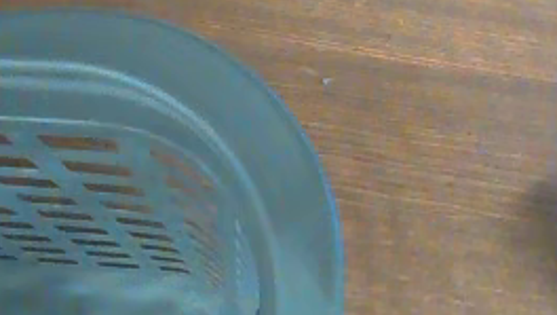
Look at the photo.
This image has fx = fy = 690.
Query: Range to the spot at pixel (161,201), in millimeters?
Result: ~269 mm
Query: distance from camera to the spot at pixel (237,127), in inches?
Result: ~6.9 in
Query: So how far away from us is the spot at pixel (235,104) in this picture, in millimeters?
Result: ~179 mm
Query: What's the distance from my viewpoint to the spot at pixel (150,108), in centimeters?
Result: ~18.6 cm
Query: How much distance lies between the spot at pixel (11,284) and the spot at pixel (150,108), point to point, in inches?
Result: ~11.6 in
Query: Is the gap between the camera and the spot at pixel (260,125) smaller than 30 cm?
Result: Yes
